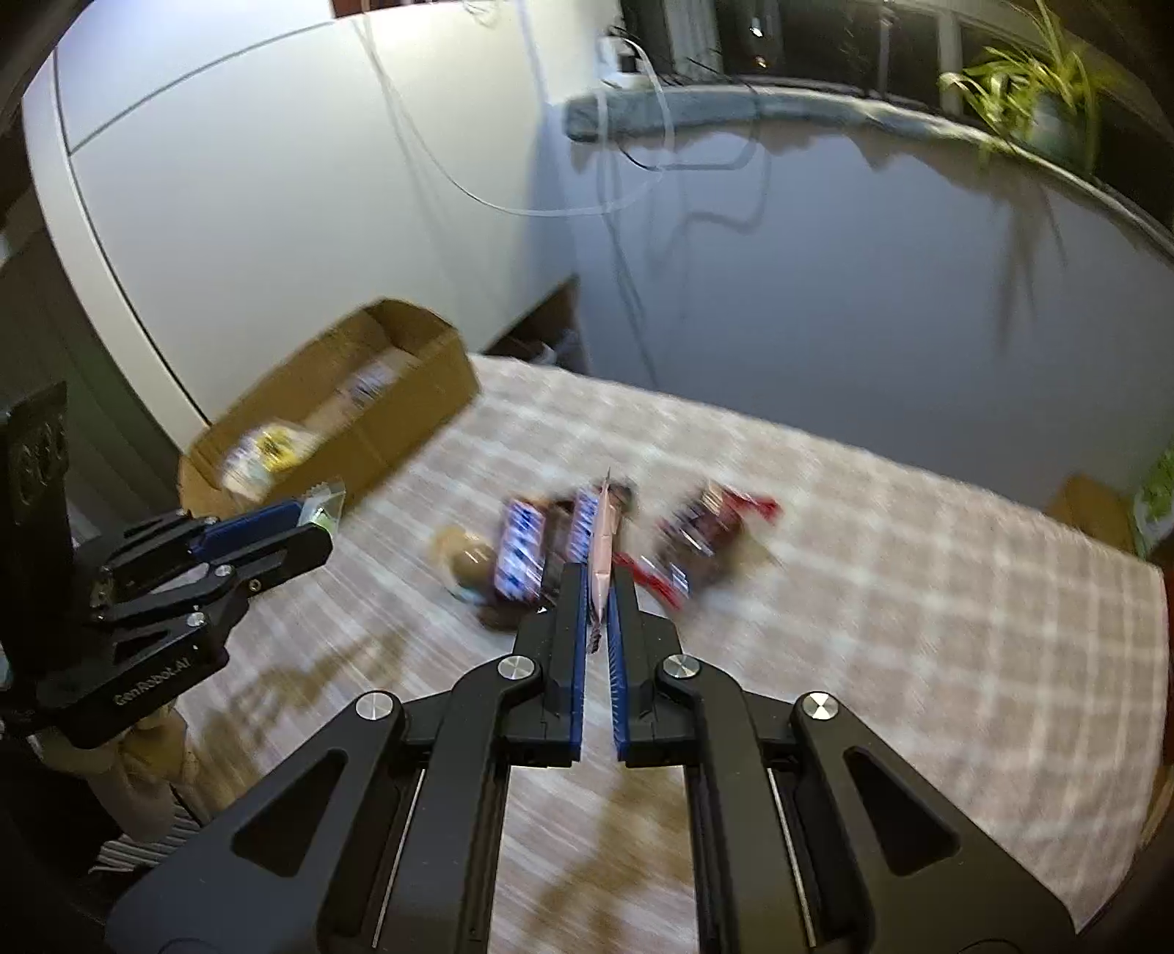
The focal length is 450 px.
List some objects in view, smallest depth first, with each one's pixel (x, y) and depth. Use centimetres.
1. red candy package: [694, 552], 20.6 cm
2. brown cardboard box: [428, 390], 31.2 cm

